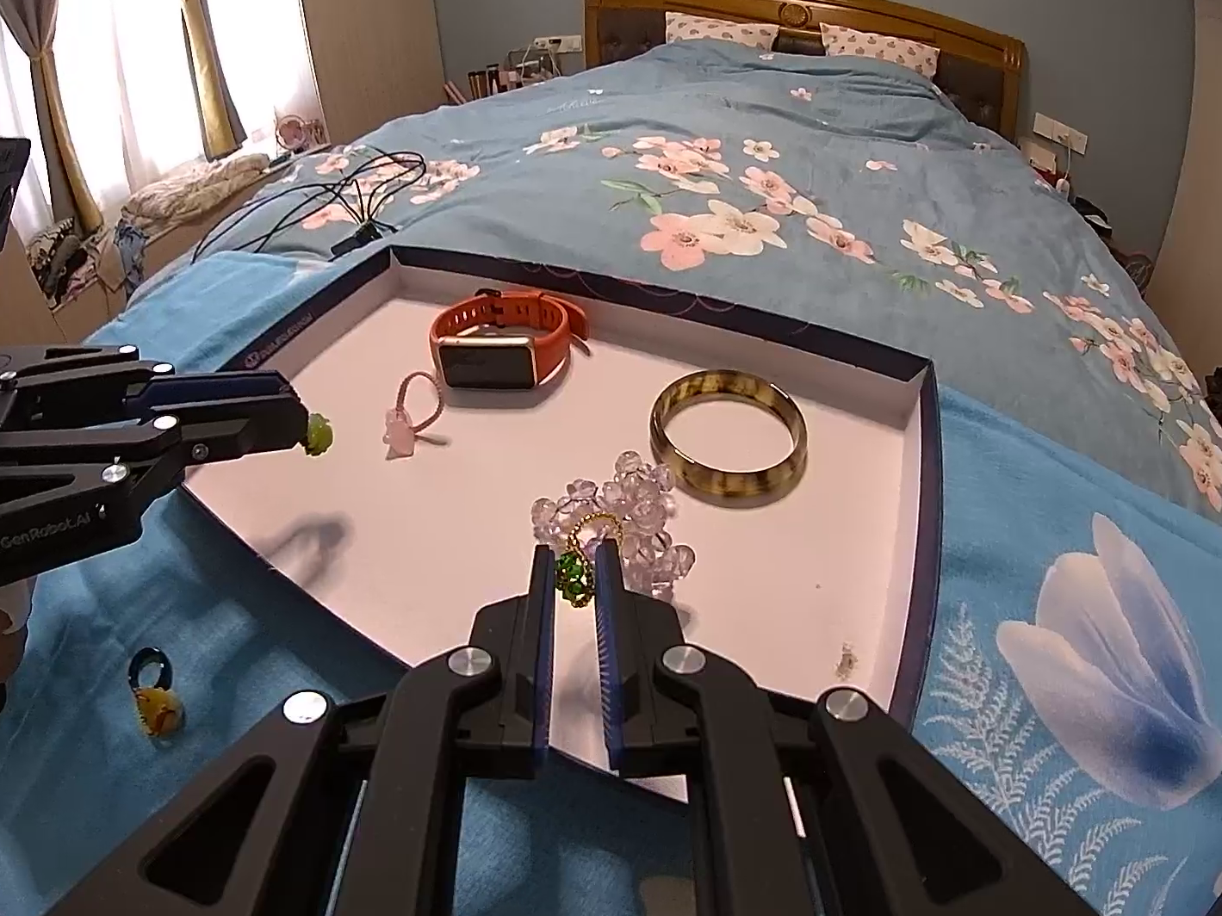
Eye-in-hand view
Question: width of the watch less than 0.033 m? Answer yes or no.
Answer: No

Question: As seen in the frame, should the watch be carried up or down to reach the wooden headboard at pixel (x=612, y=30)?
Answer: Up

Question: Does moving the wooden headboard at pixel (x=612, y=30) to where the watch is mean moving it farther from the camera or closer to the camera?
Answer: Closer

